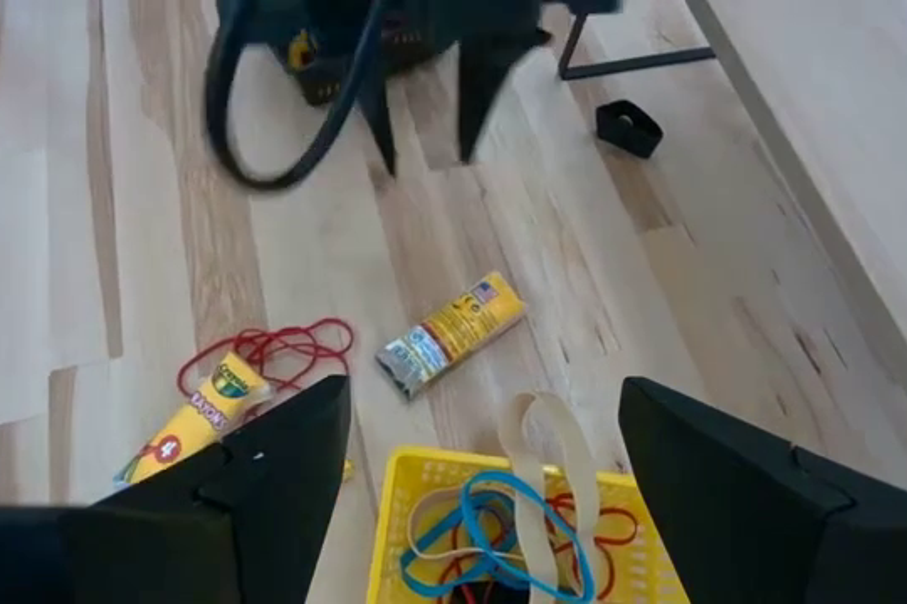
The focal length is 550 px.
[request] In this image, is the black clip at x=627, y=126 narrower than 9cm?
[reply] Yes.
[request] Roughly how long would you say the black clip at x=627, y=126 is, in cm?
[reply] 5.1
[request] How long is the yellow packet at x=486, y=311, measured along its longest visible side, in cm?
[reply] 9.3
[request] Is the yellow packet at x=486, y=311 small enough across to fit a 7cm opening?
[reply] Yes.
